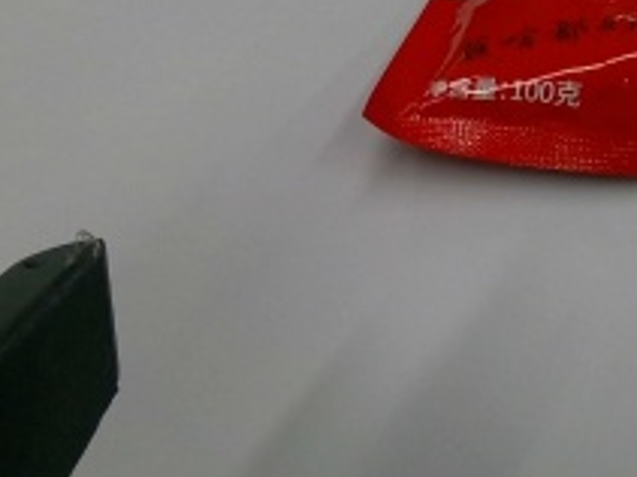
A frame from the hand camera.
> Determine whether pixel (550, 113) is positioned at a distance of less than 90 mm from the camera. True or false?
False.
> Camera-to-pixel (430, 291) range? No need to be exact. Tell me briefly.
Looks like 152 mm.
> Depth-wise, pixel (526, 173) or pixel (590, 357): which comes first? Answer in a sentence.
Pixel (590, 357) is in front.
